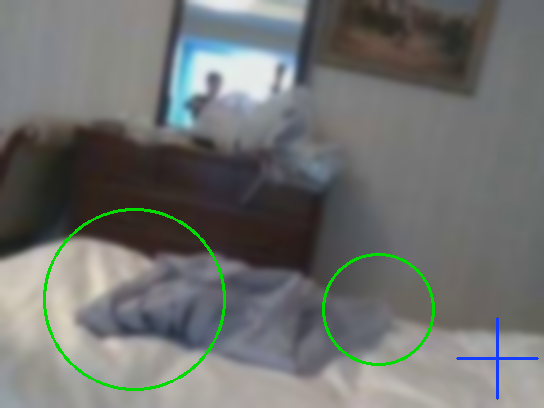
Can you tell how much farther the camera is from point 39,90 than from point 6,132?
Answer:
By about 2.4 ft.
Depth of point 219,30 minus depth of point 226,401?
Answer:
Depth difference is 9.0 ft.
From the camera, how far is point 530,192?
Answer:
It's about 11.7 ft away.
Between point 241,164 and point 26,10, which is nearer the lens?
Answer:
Point 241,164 is nearer.
